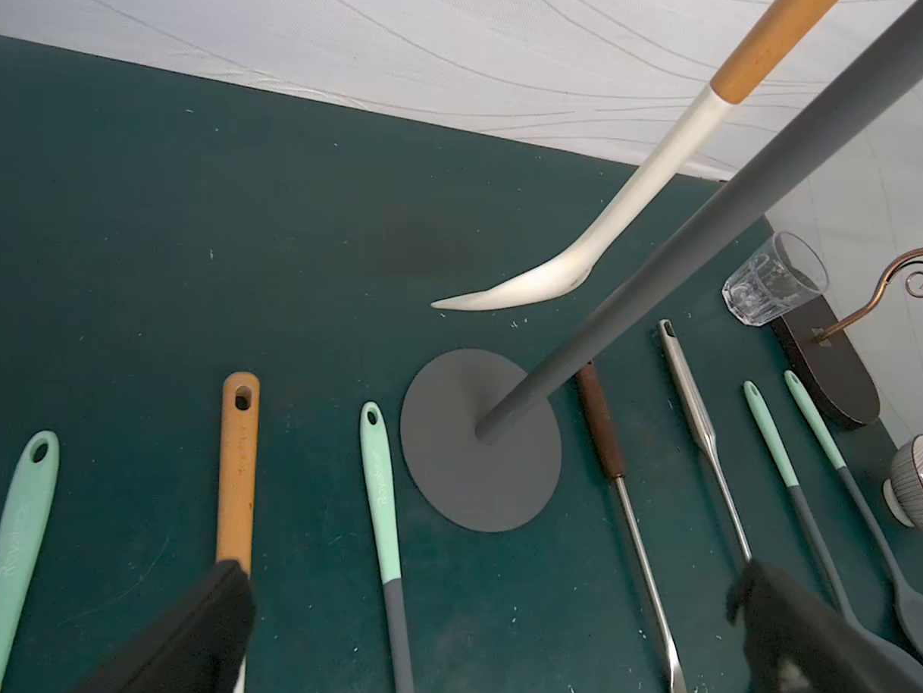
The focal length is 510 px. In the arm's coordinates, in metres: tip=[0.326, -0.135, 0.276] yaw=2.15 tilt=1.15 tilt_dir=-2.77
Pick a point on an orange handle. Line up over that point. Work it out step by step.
Orange handle: at (239, 393)
Going straight down, the gripper lands at: (301, 665)
Offset right in the picture ≈ -0.071 m
Offset up in the picture ≈ 0.138 m
Picture right, in the arm's axes = (cos(yaw), sin(yaw)) = (cos(2.15), sin(2.15)) = (-0.547, 0.837)
Picture up, in the arm's axes = (-sin(yaw), cos(yaw)) = (-0.837, -0.547)
Move = offset right * picture right + offset up * picture up = -0.071 * (-0.547, 0.837) + 0.138 * (-0.837, -0.547) = (-0.077, -0.135) m
New position = tip + move = (0.326, -0.135) + (-0.077, -0.135) = (0.249, -0.270) m
Distance to move = sqrt((-0.077)^2 + (-0.135)^2) = 0.155 m
Lined up before moving (within 0.02 m)? 0.155 >= 0.02, so no
